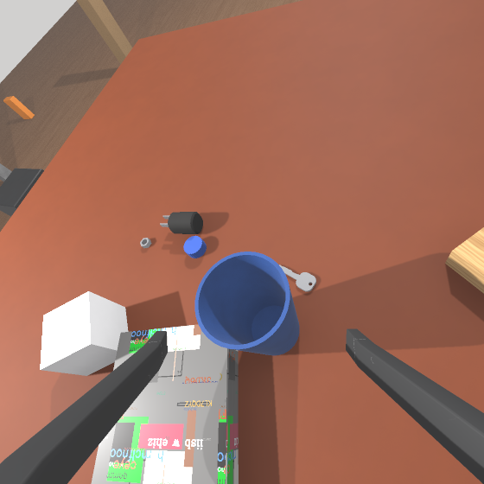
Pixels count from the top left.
The cap near (x=194, y=247): how far in front of the fingers, along the direction the hand points?
20.8 cm
The book near (x=176, y=417): how far in front of the fingers, along the direction the hand points?
8.5 cm
The key near (x=302, y=279): how far in front of the fingers, along the direction the hand points?
14.6 cm
